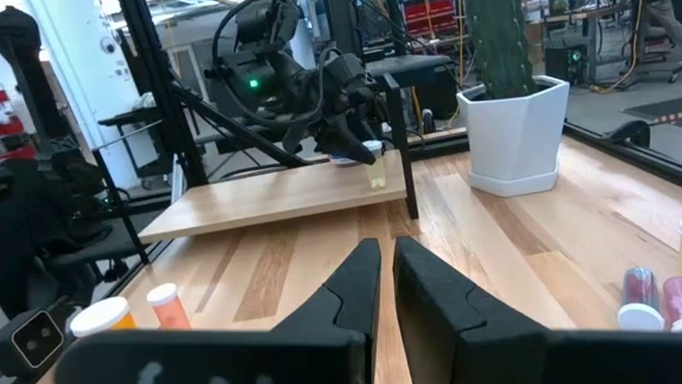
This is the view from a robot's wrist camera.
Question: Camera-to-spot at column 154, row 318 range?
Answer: 47.5cm

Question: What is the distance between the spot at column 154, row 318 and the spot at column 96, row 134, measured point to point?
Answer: 358.4cm

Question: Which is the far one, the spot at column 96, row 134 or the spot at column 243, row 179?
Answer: The spot at column 96, row 134

